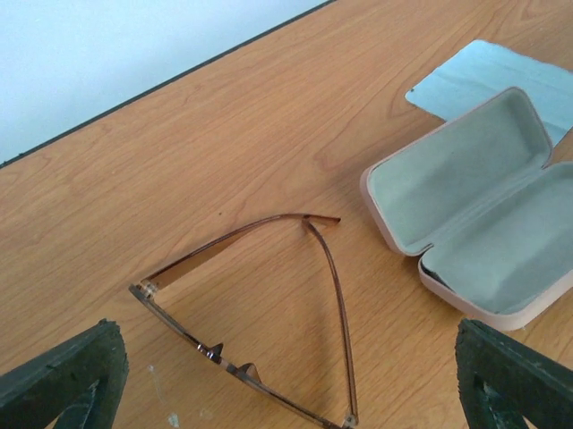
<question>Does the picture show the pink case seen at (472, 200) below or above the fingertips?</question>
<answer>Above.</answer>
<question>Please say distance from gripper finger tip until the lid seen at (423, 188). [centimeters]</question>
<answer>19.7 centimeters.</answer>
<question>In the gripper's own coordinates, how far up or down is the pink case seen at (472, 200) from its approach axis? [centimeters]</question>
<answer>2.8 centimeters down.</answer>
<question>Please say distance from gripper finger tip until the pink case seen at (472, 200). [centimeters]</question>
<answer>22.3 centimeters.</answer>
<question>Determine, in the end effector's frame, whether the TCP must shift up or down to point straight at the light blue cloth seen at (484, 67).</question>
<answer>Up.</answer>
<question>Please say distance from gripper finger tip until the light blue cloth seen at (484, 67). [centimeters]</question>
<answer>38.9 centimeters.</answer>
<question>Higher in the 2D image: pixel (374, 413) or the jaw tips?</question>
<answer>The jaw tips.</answer>
